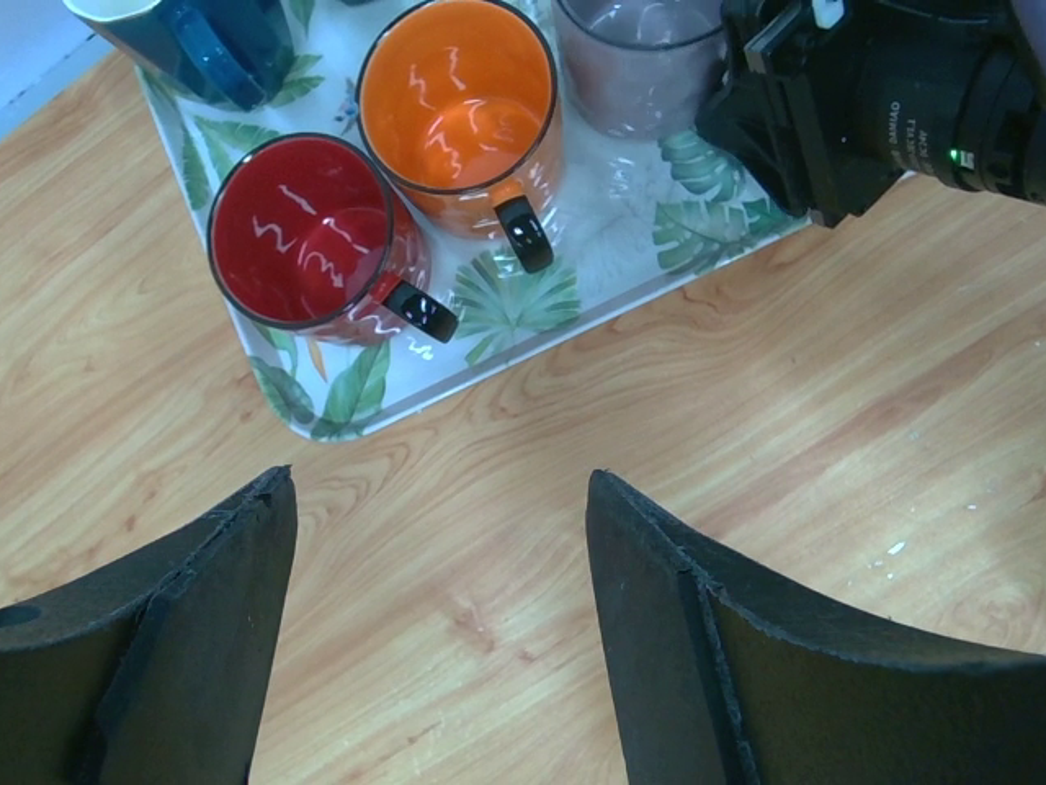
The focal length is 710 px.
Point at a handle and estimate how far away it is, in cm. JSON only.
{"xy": [396, 293], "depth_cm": 30.7}
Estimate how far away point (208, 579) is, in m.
0.091
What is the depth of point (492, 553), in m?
0.372
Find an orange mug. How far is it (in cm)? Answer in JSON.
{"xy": [460, 74], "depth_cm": 34.3}
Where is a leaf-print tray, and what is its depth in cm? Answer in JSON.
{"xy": [666, 211], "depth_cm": 36.2}
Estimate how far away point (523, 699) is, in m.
0.363
